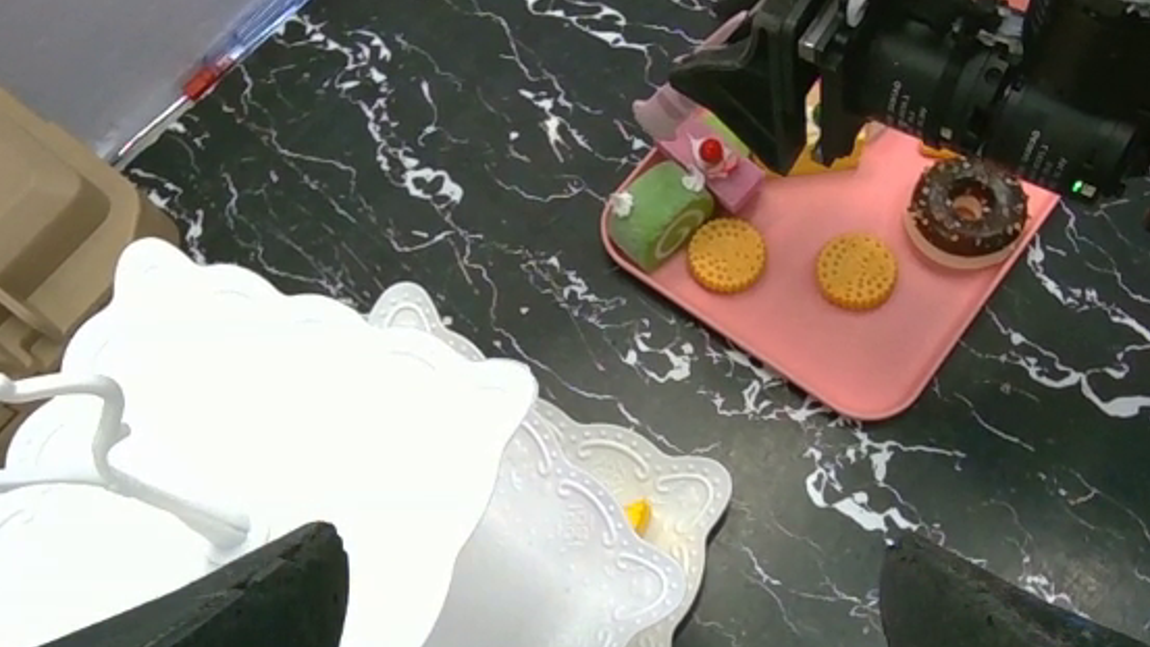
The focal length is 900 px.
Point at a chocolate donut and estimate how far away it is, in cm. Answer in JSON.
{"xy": [968, 200], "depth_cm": 53.4}
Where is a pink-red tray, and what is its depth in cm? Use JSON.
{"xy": [864, 360], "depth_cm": 52.6}
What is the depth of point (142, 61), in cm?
60.3
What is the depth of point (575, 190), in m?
0.578
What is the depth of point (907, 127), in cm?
36.5
